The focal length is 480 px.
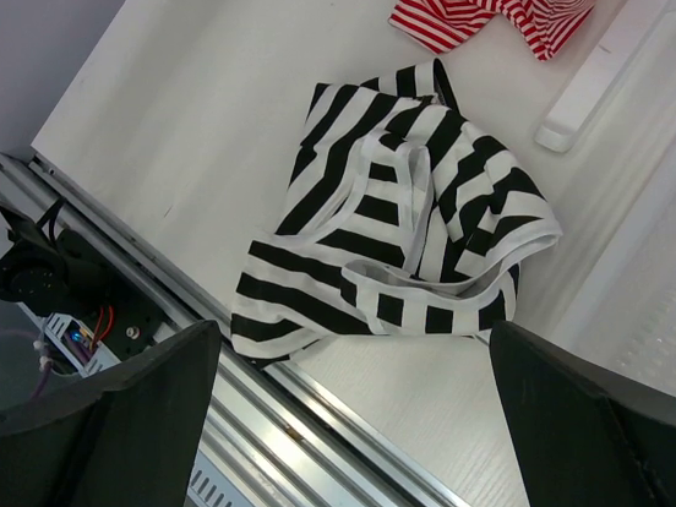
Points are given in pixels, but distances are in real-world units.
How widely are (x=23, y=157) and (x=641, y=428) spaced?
2.808ft

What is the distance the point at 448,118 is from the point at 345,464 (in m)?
0.309

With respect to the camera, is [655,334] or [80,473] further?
[655,334]

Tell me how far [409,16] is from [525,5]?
0.109 m

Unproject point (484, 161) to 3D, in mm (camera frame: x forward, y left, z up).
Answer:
(372, -115, 72)

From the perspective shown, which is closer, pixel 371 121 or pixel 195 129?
pixel 371 121

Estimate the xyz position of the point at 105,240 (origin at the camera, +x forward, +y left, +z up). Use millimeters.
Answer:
(596, 283, 15)

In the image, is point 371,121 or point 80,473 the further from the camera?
point 371,121

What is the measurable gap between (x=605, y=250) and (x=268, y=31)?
438mm

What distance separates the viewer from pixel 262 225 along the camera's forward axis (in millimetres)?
507

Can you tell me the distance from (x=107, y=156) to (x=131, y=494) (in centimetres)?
61.3

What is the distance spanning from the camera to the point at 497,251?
0.332 metres

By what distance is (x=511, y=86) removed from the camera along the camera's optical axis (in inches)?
17.33

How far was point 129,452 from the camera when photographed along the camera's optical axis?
9.3cm

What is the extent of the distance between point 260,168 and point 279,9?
20.1 centimetres

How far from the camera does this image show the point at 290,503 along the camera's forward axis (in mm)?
422

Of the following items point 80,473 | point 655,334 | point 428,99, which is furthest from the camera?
point 428,99

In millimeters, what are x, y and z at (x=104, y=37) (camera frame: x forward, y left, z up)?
(685, 324, 300)

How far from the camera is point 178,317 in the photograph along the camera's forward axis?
1.698 feet

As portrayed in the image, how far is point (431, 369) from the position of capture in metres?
0.405

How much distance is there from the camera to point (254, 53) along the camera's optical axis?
0.571 meters

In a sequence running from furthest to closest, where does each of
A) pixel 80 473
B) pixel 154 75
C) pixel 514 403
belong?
pixel 154 75 > pixel 514 403 > pixel 80 473

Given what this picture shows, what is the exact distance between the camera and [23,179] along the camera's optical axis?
0.679m
